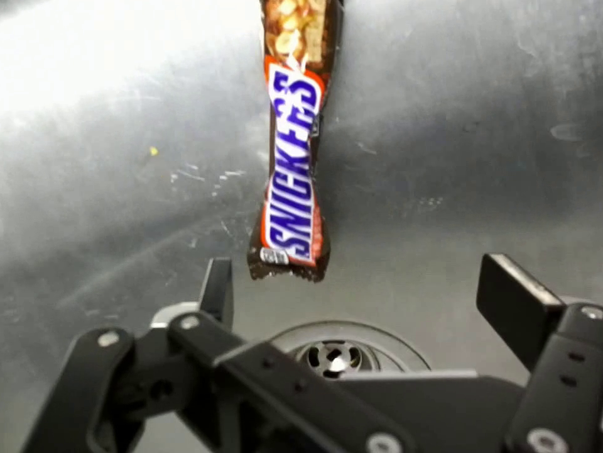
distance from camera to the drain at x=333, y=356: 25 cm
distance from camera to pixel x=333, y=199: 21 cm
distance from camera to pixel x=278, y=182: 18 cm
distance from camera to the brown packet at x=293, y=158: 18 cm
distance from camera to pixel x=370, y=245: 22 cm
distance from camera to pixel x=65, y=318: 24 cm
